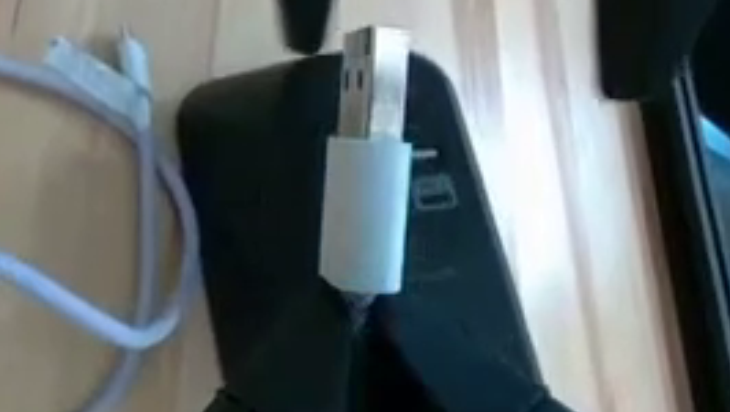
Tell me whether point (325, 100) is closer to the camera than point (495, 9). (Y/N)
Y
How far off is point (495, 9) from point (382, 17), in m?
0.081
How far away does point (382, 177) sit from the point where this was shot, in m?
0.099
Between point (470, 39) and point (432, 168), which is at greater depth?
point (470, 39)
